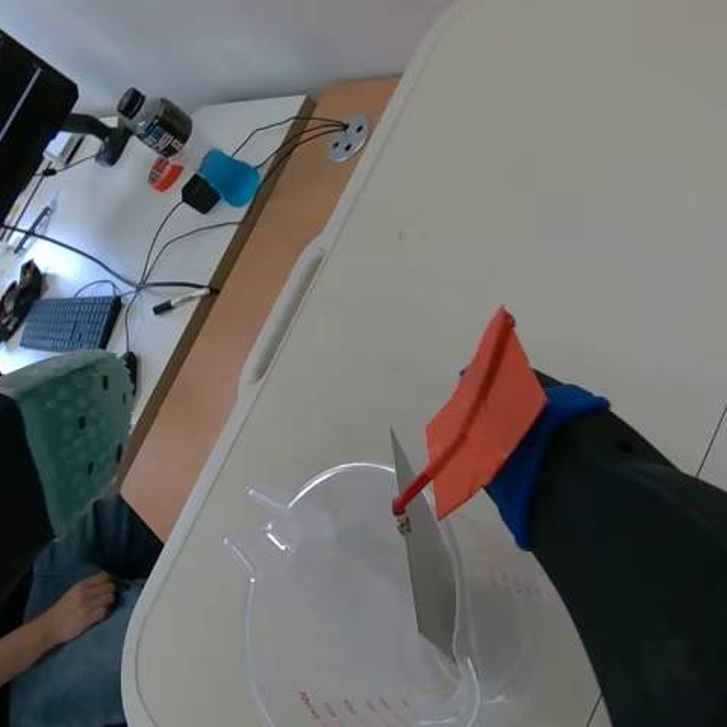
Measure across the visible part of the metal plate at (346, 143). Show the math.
True size ≈ 7.5 cm
Opposite edges: (329, 158), (366, 118)
Apparent size = √((366 − 329)² + (158 − 118)²) = 54 px
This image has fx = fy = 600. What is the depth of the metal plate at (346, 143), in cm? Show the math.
Depth = focal length × true size ÷ apparent size = 600 × 7.5 ÷ 54 = 83.3 cm
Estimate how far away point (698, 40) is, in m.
0.291
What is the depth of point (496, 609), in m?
0.249
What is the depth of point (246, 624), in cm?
32.6
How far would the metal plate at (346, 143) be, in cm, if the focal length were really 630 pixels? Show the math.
Depth = focal length × true size ÷ apparent size = 630 × 7.5 ÷ 54 = 87.5 cm
